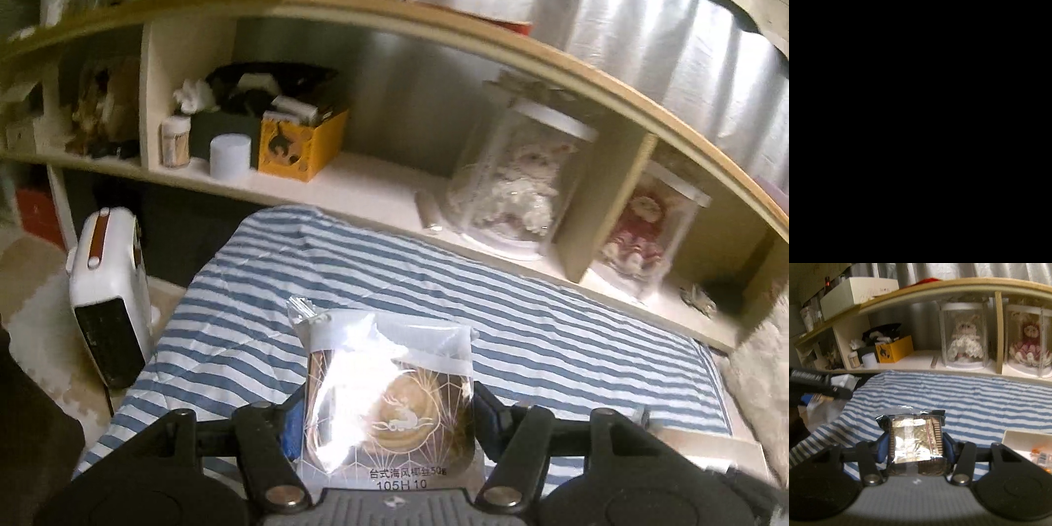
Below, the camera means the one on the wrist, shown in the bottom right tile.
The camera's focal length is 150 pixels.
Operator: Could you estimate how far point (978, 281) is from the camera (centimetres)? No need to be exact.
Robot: 29 cm
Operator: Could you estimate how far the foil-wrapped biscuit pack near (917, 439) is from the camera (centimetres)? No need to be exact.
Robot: 11 cm
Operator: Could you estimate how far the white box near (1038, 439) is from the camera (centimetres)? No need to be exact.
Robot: 19 cm
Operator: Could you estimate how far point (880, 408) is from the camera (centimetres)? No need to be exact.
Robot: 37 cm
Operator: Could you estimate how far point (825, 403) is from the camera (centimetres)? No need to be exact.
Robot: 17 cm
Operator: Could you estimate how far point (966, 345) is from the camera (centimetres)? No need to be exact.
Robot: 44 cm
